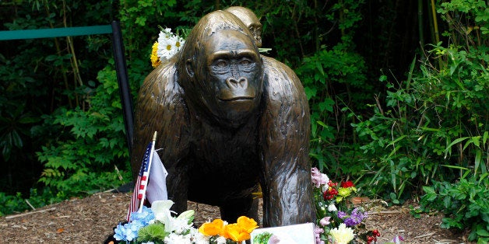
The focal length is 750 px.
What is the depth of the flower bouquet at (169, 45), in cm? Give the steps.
Opposite edges: (171, 28), (151, 66)
Physical size ≈ 22.8 cm
Size in pixels = √((171 − 151)² + (66 − 28)²) = 43 px
Depth = focal length × physical size / size in pixels = 750 × 22.8 / 43 = 397.7 cm
